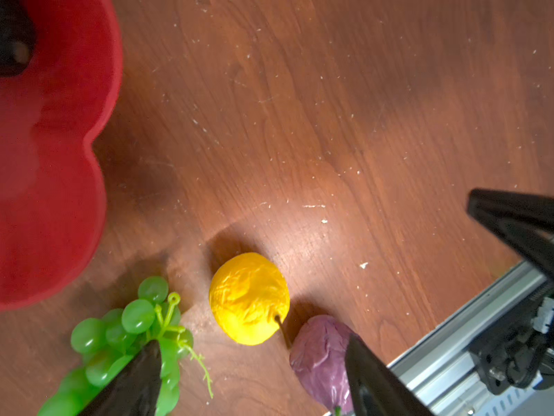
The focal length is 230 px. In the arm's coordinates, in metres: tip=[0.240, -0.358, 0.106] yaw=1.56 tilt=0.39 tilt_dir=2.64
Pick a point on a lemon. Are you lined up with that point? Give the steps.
Lemon: pixel (250, 296)
Spot straight below the gripper: (237, 291)
Error right in the image ≈ 0.007 m
Error up in the image ≈ -0.002 m
Image right, in the arm's axes = (cos(yaw), sin(yaw)) = (cos(1.56), sin(1.56)) = (0.011, 1.000)
Image up, in the arm's axes = (-sin(yaw), cos(yaw)) = (-1.000, 0.011)
Move = error right × image right + error up × image up = 0.007 × (0.011, 1.000) + (-0.002) × (-1.000, 0.011) = (0.002, 0.007) m
Goal = tip + move = (0.240, -0.358) + (0.002, 0.007) = (0.242, -0.351) m
Distance to move = √(0.002² + 0.007²) = 0.007 m
Lined up (within 0.02 m)? 0.007 < 0.02, so yes
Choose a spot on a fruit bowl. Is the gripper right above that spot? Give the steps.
Fruit bowl: pixel (16, 192)
Spot straight below the gripper: (237, 291)
Error right in the image ≈ -0.135 m
Error up in the image ≈ 0.057 m
Image right, in the arm's axes = (cos(yaw), sin(yaw)) = (cos(1.56), sin(1.56)) = (0.011, 1.000)
Image up, in the arm's axes = (-sin(yaw), cos(yaw)) = (-1.000, 0.011)
Move = error right × image right + error up × image up = -0.135 × (0.011, 1.000) + 0.057 × (-1.000, 0.011) = (-0.058, -0.134) m
Goal = tip + move = (0.240, -0.358) + (-0.058, -0.134) = (0.182, -0.492) m
Distance to move = √((-0.058)² + (-0.134)²) = 0.146 m
Lined up (within 0.02 m)? 0.146 ≥ 0.02, so no
